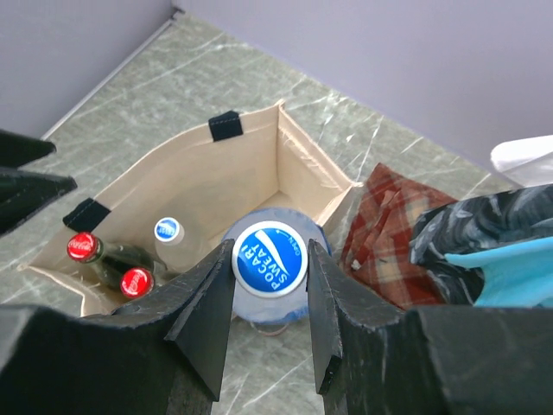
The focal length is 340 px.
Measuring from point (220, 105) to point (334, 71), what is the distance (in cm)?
24.9

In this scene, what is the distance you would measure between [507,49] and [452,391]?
1.979 feet

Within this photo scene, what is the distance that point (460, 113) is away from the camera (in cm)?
61.1

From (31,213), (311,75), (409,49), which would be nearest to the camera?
(31,213)

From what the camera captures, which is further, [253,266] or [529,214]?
[529,214]

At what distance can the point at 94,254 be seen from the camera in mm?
318

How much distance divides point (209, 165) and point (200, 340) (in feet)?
1.265

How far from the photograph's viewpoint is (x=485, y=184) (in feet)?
2.178

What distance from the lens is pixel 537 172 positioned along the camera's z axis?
0.372 m

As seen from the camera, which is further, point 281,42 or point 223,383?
point 281,42

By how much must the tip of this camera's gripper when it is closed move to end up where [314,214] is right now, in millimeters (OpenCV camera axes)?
(56, -4, 386)

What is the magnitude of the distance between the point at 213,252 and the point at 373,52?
0.606 m

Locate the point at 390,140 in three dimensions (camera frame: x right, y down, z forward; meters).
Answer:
(0.220, -0.133, 0.695)

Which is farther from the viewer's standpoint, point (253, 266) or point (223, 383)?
point (223, 383)

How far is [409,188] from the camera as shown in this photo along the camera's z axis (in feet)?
2.007

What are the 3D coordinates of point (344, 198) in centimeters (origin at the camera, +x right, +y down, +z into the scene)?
(6.6, -0.8, 36.7)

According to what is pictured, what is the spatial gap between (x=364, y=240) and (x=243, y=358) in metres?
0.278

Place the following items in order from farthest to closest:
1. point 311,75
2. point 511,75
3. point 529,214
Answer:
point 311,75 > point 511,75 > point 529,214

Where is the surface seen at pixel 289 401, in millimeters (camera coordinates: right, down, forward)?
(11, 303, 520)

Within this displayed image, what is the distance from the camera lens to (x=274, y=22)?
2.288 feet

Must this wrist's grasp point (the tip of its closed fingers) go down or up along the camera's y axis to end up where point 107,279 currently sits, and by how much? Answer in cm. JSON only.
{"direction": "down", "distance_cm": 6.3}

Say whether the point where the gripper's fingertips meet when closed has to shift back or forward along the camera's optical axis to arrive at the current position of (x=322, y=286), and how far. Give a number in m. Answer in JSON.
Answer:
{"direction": "back", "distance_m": 0.056}

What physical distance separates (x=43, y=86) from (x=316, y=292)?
78.5 centimetres

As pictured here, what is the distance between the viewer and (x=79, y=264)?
1.184ft

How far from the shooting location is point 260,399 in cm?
52.1

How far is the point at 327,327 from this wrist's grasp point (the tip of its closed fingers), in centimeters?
7.6

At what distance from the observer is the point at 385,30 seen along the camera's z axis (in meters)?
0.572
